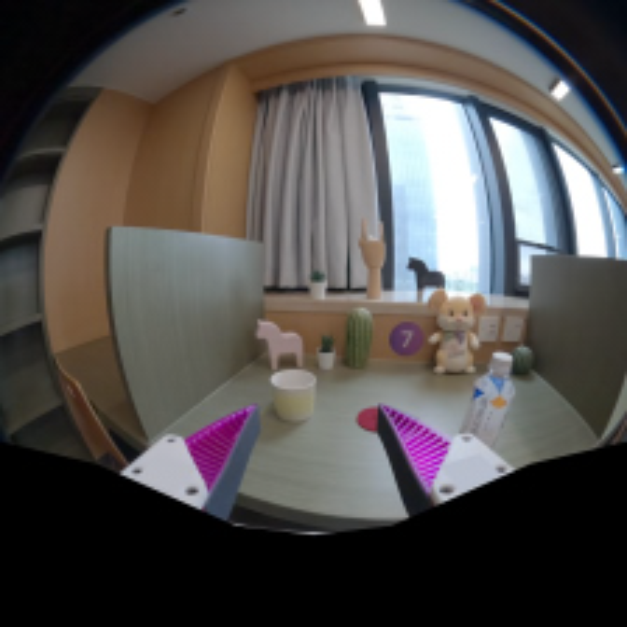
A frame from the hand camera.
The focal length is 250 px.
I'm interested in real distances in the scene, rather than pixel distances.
Please give distance of the point at 275,216 from the point at 127,298. Roughly 874 millimeters
Let me check the distance from the grey-green desk at 323,449 to the point at 488,219. Roughly 1538 millimeters
At which pixel can you see a short white cylindrical cup, and how far away, in mm? 295,396, 452 millimeters
Any plastic bottle in view? (yes/no) Yes
